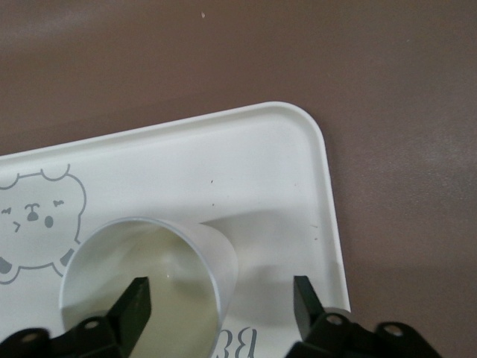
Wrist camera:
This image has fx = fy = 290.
Based on the wrist camera, what up or down move of the end effector aligns it with the tray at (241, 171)? Use cm. Use a full sentence. In the end effector frame, the vertical misalignment between the approach axis and the tray is 6 cm up.
Can you confirm the jaws are lined up with the cup to within 1 cm? True or false? False.
Quick check: fingertips to the cup, along the approach axis, how far? Use cm. Use a full sentence. Along where the gripper points, the separation between its tips and the cup is 4 cm.
how far forward must the claw go to be level with the tray
Use cm. Use a full sentence. In the gripper's forward direction, the gap from the tips to the tray measures 5 cm.
